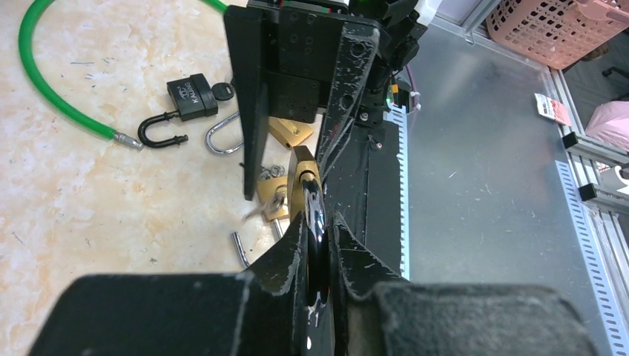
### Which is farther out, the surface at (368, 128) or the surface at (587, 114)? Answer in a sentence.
The surface at (587, 114) is farther.

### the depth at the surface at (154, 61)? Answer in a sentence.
That's 0.438 m.

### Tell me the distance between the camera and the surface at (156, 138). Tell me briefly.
Depth: 0.389 m.

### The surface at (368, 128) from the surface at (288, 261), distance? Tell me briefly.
Roughly 0.432 m.

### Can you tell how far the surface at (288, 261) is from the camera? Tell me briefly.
0.095 m, roughly.

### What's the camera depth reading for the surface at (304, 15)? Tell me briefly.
0.186 m or so.

